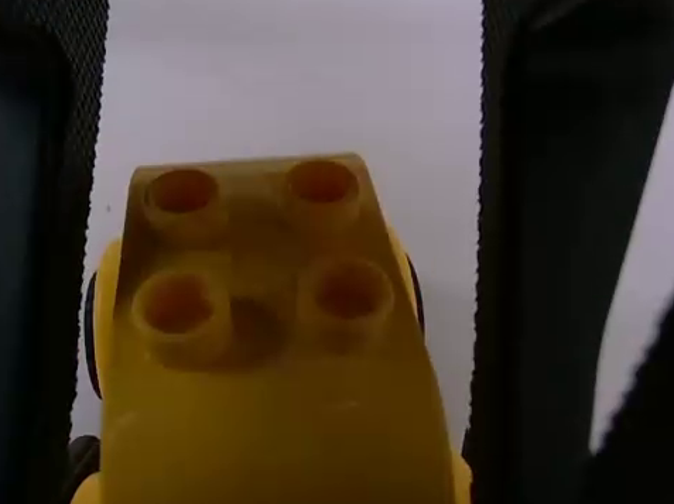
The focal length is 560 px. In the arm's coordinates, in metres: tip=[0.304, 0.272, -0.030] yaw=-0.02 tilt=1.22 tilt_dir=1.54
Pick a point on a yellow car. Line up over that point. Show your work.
Yellow car: pixel (276, 441)
Spot straight below the gripper: (281, 464)
Gap right in the image ≈ -0.002 m
Gap up in the image ≈ -0.014 m, ignoring height (the point only appears above the landing spot because of the viewpoint)
Image right, in the arm's axes = (cos(yaw), sin(yaw)) = (cos(-0.02), sin(-0.02)) = (1.000, -0.020)
Image up, in the arm's axes = (-sin(yaw), cos(yaw)) = (0.020, 1.000)
Move = gap right × image right + gap up × image up = -0.002 × (1.000, -0.020) + (-0.014) × (0.020, 1.000) = (-0.002, -0.014) m
Target = tip + move = (0.304, 0.272) + (-0.002, -0.014) = (0.302, 0.258) m
Distance to move = √((-0.002)² + (-0.014)²) = 0.014 m
Lined up before the move (within 0.02 m)? 0.014 < 0.02, so yes
